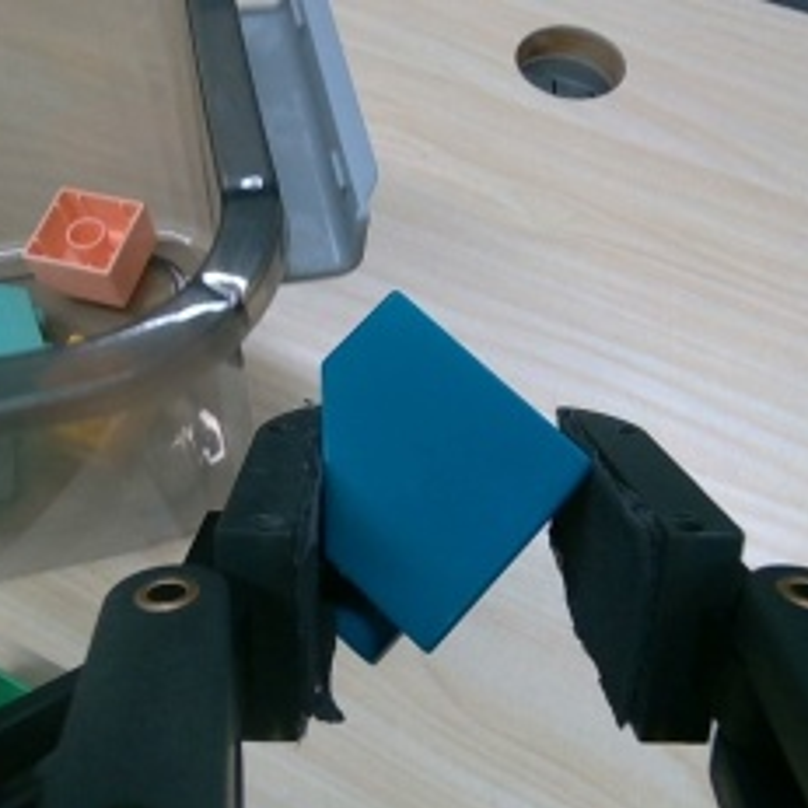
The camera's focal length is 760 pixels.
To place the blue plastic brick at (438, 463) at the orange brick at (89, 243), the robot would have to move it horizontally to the left in the image.
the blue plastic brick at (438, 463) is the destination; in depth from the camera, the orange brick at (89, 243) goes closer
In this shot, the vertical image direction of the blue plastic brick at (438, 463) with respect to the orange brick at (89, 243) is down.
